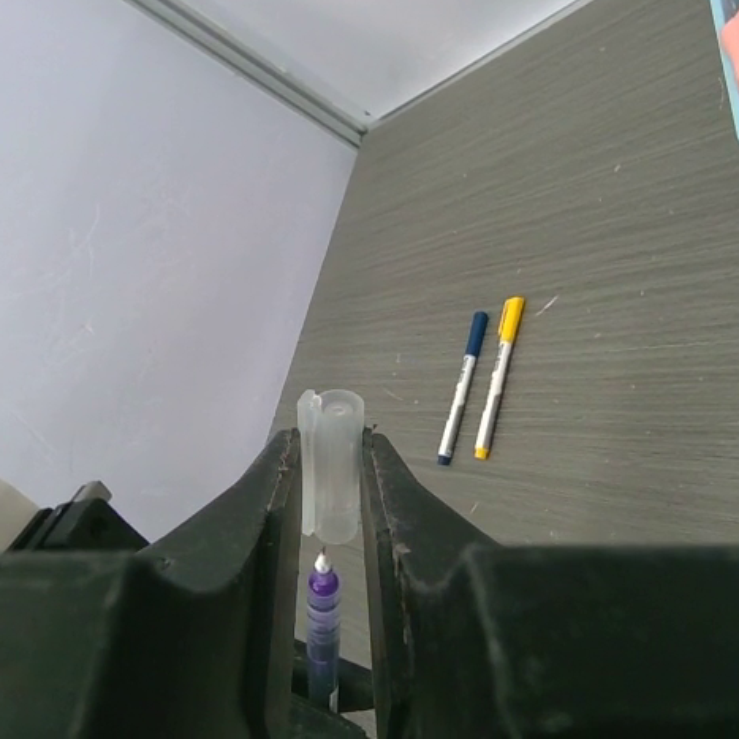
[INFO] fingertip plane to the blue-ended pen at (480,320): 30.6 centimetres
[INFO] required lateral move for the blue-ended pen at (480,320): right
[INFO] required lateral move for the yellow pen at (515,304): right
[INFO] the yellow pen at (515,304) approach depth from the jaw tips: 29.4 centimetres
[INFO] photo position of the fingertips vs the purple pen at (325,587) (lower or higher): higher
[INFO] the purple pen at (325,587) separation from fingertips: 4.2 centimetres
